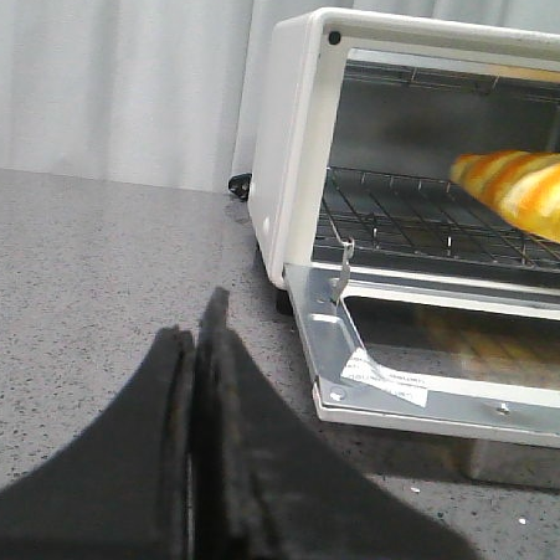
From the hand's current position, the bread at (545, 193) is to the right.
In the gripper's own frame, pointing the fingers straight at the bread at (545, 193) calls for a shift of 22 cm right and 4 cm down.
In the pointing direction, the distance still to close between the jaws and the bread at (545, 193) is 28 cm.
